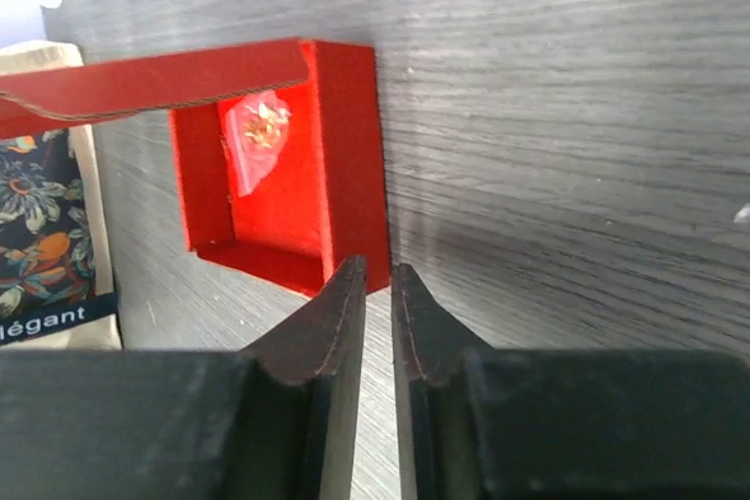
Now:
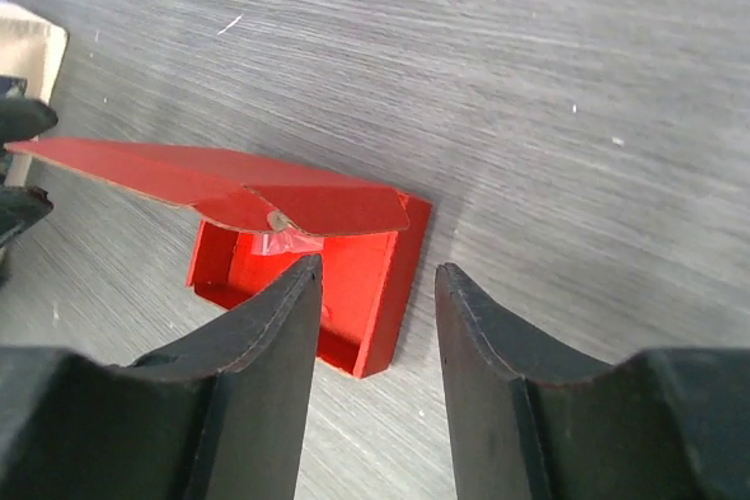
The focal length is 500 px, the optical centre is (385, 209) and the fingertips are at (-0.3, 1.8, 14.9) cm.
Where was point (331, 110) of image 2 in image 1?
out of view
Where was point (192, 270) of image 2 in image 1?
[187, 231]
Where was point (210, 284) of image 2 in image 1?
[214, 243]
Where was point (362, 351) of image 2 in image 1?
[326, 270]
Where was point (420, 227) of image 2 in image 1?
[367, 83]
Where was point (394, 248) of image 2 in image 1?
[321, 122]
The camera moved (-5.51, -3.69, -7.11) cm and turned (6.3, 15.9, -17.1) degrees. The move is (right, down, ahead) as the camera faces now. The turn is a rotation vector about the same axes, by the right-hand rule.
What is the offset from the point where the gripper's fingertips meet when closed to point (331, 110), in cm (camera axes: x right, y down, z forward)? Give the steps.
In image 1: out of view, so can't triangulate
Depth ≈ 26.9 cm
Right of the camera = (x - centre x) × depth / focal length = (331 - 385) × 26.9 / 500 = -2.9 cm
Down from the camera = (y - centre y) × depth / focal length = (110 - 209) × 26.9 / 500 = -5.3 cm
From the fingertips = (right, down, depth) - fingertips = (-2.9, -5.3, 26.9) - (-0.3, 1.8, 14.9) = (-2.6, -7.1, 12.0) cm
Between the fingers? no
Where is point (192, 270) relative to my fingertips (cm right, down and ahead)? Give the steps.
In image 1: (187, 231)
Lens distortion: small
With the camera's turn undone = (187, 231) rotated by (-6.3, -15.9, 17.1) degrees = (-4, 201)
Disparity in x = -4 - 192 = -196 px
Pixels from centre = -4 - 385 = -389 px
Depth = (focal length × move right - pixels from centre × move ahead) / disparity = (500 × (-5.51) - (-389) × (-7.11)) / (-196) = (-2755 - 2765.79) / (-196) = -5520.79 / (-196) = 28.2 cm
Right of the camera = (x - centre x) × depth / focal length = (192 - 385) × 28.2 / 500 = -10.9 cm
Down from the camera = (y - centre y) × depth / focal length = (270 - 209) × 28.2 / 500 = 3.4 cm
From the fingertips = (right, down, depth) - fingertips = (-10.9, 3.4, 28.2) - (-0.3, 1.8, 14.9) = (-10.6, 1.6, 13.3) cm
Between the fingers? no
